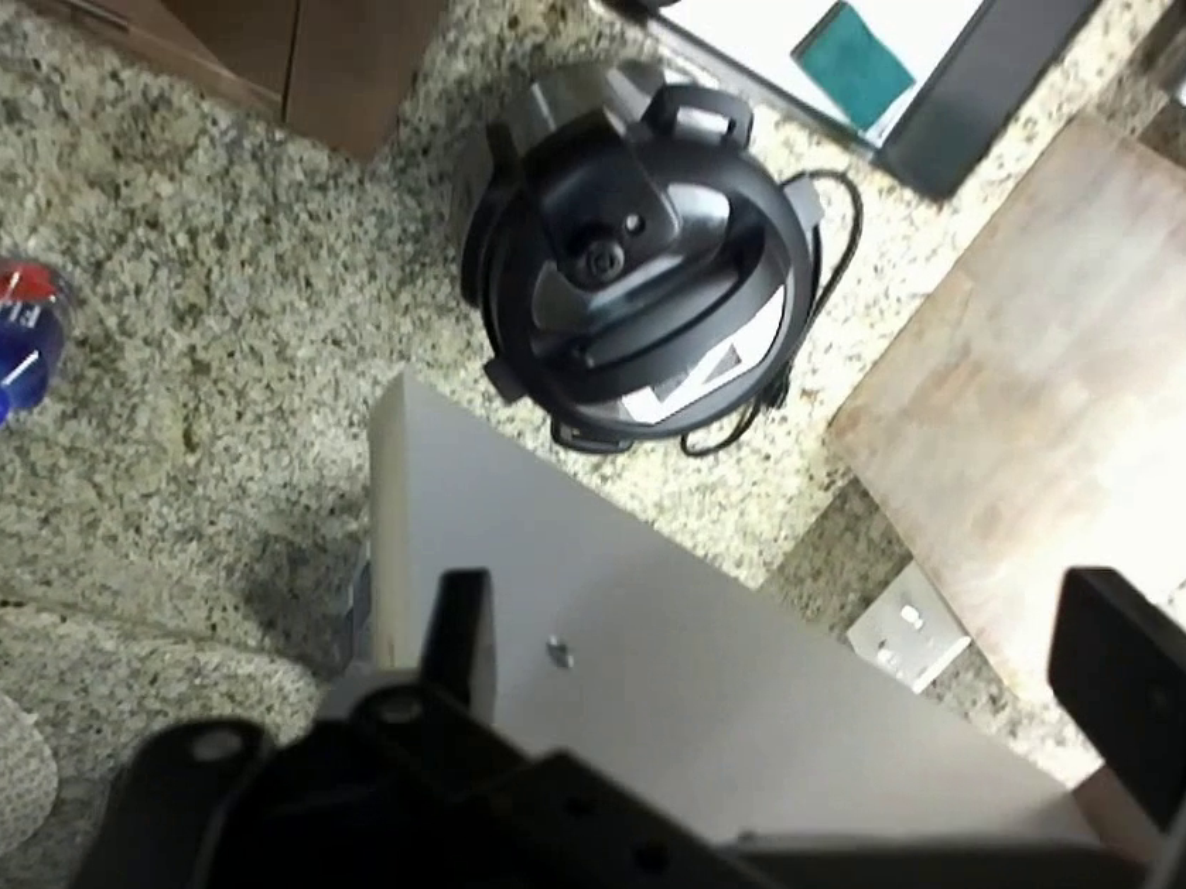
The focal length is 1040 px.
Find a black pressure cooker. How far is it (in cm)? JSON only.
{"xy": [649, 270], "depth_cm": 67.9}
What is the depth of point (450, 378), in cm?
99.7
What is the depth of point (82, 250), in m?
0.857
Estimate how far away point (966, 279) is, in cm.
99.8
